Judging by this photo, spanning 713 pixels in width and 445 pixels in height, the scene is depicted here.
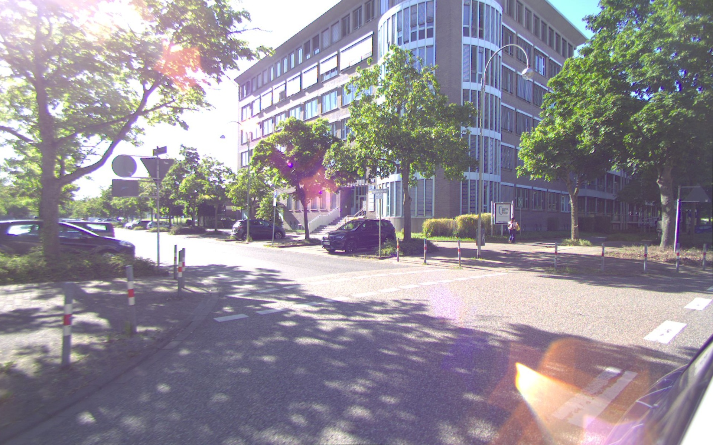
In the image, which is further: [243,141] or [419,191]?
[243,141]

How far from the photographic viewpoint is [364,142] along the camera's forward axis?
15.6 m

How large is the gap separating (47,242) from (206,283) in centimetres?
421

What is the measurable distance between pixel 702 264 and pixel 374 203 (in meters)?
24.3

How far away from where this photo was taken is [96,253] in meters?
10.8

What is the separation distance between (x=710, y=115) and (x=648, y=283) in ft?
28.4

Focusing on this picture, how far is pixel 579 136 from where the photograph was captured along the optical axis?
1939 cm

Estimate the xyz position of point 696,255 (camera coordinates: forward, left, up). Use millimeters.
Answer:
(14432, -13506, -1393)

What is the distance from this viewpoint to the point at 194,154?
42031mm

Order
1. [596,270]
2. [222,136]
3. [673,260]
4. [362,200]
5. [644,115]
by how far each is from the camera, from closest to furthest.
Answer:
[596,270]
[644,115]
[673,260]
[222,136]
[362,200]

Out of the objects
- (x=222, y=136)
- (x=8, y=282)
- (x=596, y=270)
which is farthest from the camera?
(x=222, y=136)

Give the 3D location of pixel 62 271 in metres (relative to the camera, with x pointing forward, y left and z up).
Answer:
(8.73, 6.85, -1.21)

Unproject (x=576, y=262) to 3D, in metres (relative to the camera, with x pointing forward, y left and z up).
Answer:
(13.31, -8.10, -1.54)

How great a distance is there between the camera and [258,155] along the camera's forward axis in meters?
22.1

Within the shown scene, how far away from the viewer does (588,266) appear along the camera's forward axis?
12612mm

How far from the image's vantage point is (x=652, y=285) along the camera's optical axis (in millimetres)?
8891

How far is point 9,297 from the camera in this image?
21.5ft

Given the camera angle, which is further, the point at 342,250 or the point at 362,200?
the point at 362,200

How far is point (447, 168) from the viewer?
19.3m

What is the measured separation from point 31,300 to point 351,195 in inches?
1362

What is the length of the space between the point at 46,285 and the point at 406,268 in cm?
915

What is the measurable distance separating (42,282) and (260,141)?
15.9 metres
